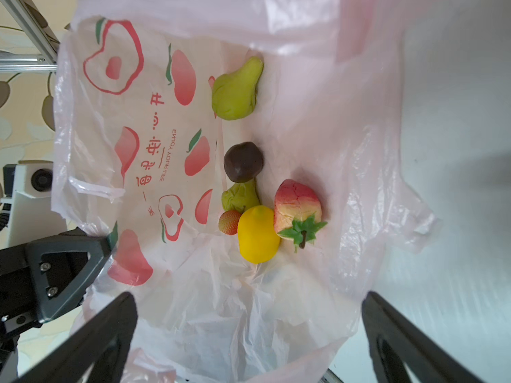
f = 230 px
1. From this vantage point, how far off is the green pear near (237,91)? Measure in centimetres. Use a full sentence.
The green pear near (237,91) sits 32.6 cm from the camera.
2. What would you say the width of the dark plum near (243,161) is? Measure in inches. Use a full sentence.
To fit around the dark plum near (243,161), the fingers should spread 2.5 in.
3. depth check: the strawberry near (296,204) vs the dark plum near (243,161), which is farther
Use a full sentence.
Comparing the strawberry near (296,204) with the dark plum near (243,161), the object at greater depth is the dark plum.
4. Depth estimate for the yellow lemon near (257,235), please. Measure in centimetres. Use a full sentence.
From where the picture was taken, the yellow lemon near (257,235) is about 32.2 cm away.
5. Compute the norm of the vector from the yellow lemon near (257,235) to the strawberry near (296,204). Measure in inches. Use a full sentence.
The 3D distance between the yellow lemon near (257,235) and the strawberry near (296,204) comes to 4.8 in.
